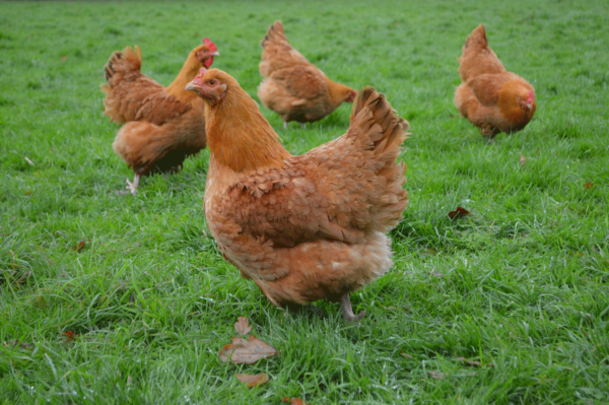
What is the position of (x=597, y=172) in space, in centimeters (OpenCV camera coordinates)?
(291, -30, 407)

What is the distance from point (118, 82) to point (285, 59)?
306 centimetres

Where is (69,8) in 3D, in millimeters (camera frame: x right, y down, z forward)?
(-10621, -8763, 18531)

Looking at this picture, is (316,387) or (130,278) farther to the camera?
(130,278)

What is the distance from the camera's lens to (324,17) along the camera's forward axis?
1614 centimetres

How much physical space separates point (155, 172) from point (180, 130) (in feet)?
2.50

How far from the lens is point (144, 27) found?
1426 centimetres

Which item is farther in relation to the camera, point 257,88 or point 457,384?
point 257,88

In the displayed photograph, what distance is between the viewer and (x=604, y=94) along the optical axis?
6551 mm

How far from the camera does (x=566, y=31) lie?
10.8 m

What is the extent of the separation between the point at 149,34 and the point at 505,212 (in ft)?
42.6

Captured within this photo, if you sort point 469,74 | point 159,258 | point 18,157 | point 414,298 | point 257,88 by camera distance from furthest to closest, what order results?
point 257,88
point 469,74
point 18,157
point 159,258
point 414,298

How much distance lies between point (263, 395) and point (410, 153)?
3.75m

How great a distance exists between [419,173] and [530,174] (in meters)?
1.06

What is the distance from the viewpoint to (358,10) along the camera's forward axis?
57.2 feet

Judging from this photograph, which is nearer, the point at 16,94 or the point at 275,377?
the point at 275,377

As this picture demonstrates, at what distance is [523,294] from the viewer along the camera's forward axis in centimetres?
268

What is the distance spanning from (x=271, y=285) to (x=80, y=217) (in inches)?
96.8

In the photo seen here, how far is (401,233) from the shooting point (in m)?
3.61

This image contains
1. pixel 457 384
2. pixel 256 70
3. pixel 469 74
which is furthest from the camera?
pixel 256 70

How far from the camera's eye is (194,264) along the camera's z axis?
131 inches

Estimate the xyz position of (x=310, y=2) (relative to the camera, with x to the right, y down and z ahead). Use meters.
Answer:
(0.30, -10.59, 21.72)

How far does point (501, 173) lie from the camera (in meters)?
4.21
